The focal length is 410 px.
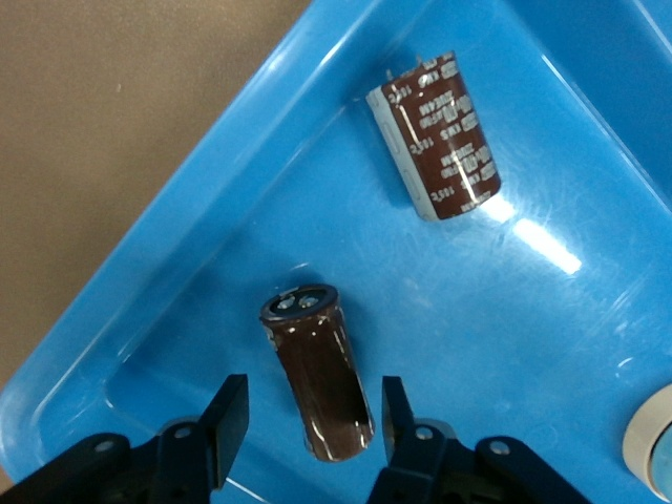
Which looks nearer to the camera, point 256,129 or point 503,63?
point 256,129

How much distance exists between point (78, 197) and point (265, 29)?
8.9cm

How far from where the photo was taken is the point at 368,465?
0.19 metres

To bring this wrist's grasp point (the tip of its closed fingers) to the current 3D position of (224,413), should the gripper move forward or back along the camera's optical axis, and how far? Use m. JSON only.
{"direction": "back", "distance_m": 0.035}

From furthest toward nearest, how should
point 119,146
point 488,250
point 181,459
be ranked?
point 488,250 > point 119,146 > point 181,459

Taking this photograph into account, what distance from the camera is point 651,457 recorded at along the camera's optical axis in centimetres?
18.4

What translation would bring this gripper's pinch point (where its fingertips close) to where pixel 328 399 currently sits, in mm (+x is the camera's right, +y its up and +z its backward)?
(6, 13, 24)

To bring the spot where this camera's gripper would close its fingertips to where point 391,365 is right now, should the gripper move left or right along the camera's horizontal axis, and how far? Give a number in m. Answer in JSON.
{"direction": "right", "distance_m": 0.033}

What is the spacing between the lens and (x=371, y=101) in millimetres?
124

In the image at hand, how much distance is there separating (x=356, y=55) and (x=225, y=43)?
0.05 meters

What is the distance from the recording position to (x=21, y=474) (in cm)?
14.2

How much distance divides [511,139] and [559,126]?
18 mm

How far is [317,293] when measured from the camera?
0.486ft

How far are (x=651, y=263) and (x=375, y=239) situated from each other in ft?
0.39

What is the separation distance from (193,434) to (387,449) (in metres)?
0.07

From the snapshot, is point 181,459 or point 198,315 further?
point 198,315

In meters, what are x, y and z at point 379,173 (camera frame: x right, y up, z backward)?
(0.015, 0.030, -0.150)

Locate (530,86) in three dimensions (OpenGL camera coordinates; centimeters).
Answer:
(6.9, 6.1, -14.6)

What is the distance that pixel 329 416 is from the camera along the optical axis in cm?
14.2

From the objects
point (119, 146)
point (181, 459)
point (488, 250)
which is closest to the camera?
point (181, 459)

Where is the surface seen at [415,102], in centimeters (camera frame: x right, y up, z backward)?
(2.2, 4.4, -11.7)

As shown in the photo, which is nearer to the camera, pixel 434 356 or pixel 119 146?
pixel 119 146

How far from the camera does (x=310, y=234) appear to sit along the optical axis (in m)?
0.15

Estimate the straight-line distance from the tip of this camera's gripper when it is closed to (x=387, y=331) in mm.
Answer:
44

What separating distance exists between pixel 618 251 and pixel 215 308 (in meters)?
0.17

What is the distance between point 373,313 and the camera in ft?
0.55

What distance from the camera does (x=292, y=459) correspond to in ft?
0.61
